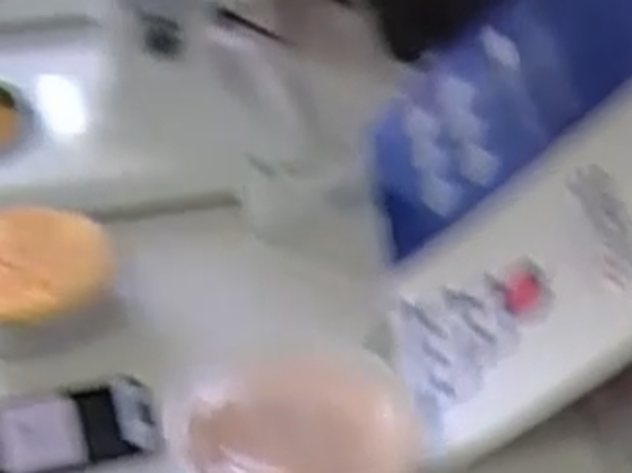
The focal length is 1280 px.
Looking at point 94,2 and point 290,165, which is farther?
point 94,2

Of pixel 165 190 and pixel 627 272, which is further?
pixel 165 190

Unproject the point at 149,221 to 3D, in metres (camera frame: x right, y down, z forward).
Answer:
(-0.141, -0.012, 1.114)

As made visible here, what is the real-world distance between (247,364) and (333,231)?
0.720 ft

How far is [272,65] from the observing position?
1.231 m

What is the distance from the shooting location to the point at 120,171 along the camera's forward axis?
3.642 ft

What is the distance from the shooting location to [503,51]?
43.46 inches

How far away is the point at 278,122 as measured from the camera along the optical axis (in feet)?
3.837

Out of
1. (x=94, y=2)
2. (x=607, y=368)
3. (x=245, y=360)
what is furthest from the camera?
(x=94, y=2)

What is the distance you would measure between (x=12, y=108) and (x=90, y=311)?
0.295 metres

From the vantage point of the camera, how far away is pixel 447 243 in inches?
41.01

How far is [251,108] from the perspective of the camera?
1199mm

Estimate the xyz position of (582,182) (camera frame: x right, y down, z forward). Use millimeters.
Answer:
(204, -41, 969)

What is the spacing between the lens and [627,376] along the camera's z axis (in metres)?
0.827

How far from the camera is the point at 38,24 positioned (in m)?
1.297

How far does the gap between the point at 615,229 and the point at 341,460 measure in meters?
0.258

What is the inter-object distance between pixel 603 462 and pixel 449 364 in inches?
5.73

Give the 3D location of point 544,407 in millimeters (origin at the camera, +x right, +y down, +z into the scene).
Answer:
(153, 115, 846)

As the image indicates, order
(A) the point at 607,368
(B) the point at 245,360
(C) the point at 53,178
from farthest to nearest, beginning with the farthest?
(C) the point at 53,178, (B) the point at 245,360, (A) the point at 607,368

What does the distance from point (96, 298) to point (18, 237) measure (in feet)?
0.303

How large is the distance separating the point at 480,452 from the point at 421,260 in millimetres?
226

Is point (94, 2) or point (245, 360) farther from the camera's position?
point (94, 2)

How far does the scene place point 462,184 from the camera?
105.1cm
